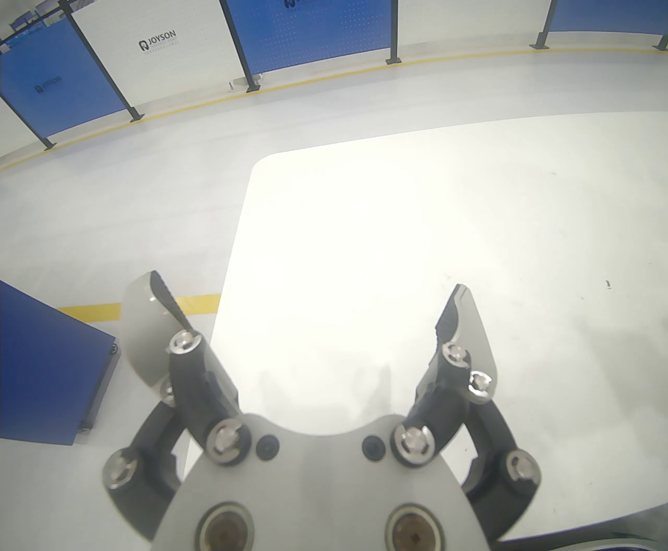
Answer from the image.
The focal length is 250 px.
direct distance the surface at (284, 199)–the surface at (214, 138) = 2.19 m
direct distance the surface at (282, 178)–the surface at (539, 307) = 0.45 m
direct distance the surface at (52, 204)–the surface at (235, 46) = 2.26 m
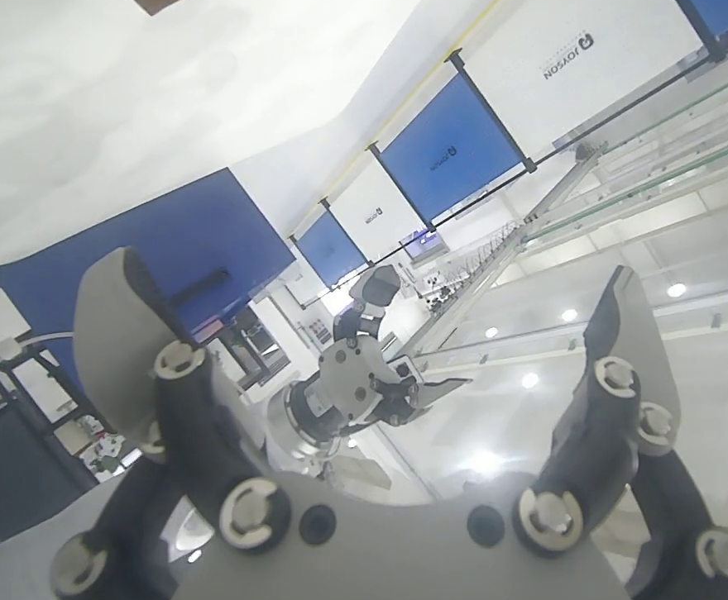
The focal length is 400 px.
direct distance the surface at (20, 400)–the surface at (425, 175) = 3.50 m
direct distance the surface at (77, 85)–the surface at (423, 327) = 7.52 m
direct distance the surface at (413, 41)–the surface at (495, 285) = 5.37 m
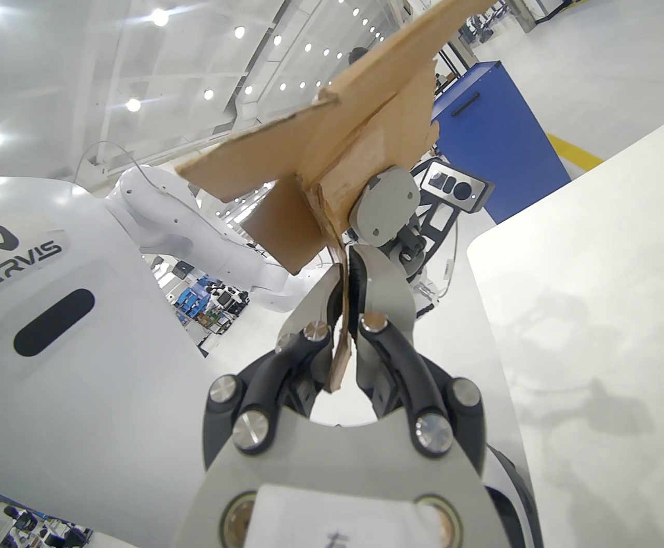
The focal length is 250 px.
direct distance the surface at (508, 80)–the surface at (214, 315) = 5.17 m
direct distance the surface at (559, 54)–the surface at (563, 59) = 0.26 m
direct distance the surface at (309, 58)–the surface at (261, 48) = 1.12 m
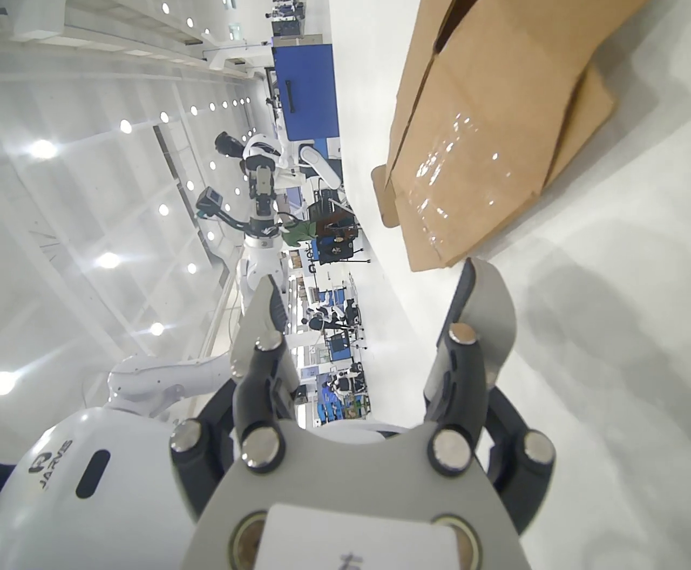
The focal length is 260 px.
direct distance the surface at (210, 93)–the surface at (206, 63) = 0.62 m
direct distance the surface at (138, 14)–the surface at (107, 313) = 5.01 m
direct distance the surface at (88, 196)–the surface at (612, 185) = 5.95 m
